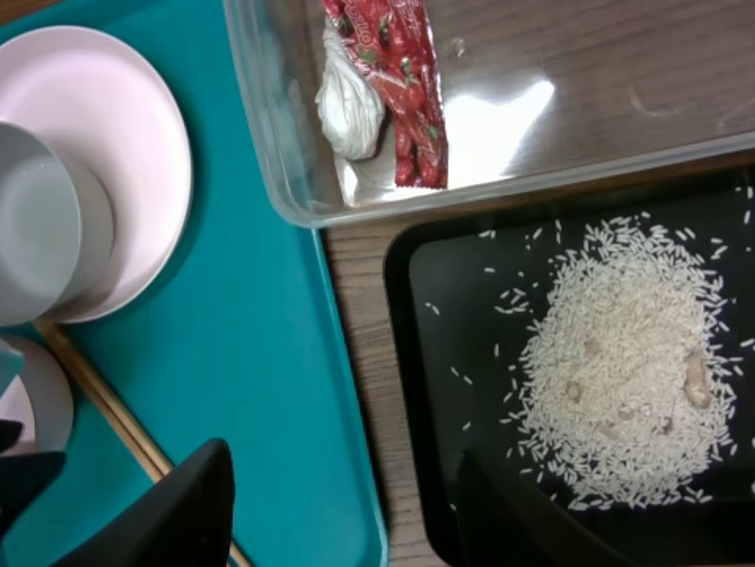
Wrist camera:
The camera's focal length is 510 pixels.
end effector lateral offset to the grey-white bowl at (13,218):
23 centimeters to the left
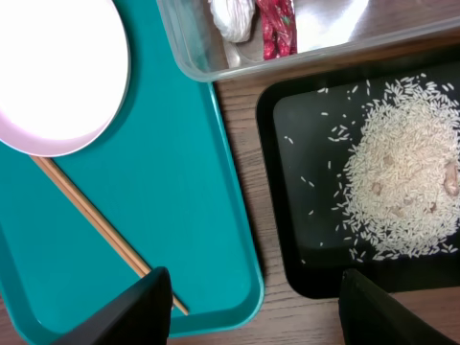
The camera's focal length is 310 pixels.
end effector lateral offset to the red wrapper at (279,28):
2 centimeters to the right
